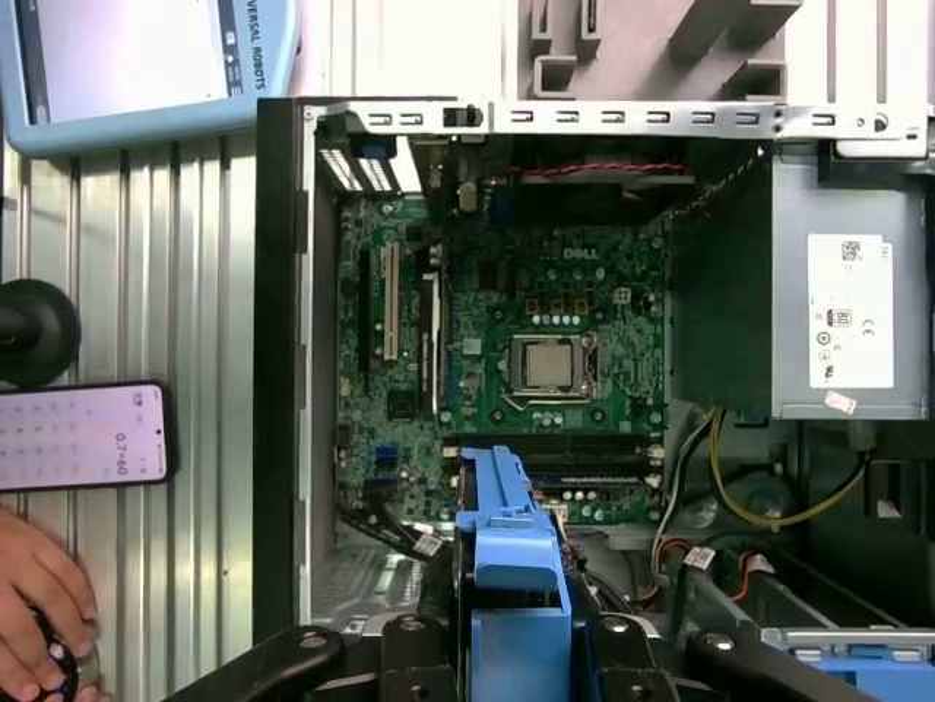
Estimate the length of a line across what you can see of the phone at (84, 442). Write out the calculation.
True span ~ 7.6 cm
Edge pixels: (81, 387), (87, 486)
Span in pixels = sqrt((87 - 81)**2 + (486 - 387)**2) = 99 px
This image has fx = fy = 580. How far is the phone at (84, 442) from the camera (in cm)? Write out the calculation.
Distance from the camera = focal length * true span / span in pixels = 580 * 7.6 / 99 = 44.5 cm
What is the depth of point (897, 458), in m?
0.322
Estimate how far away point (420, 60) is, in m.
0.449
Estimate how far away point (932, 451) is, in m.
0.295
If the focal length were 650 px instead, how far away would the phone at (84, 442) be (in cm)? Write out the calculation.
Distance from the camera = focal length * true span / span in pixels = 650 * 7.6 / 99 = 49.9 cm
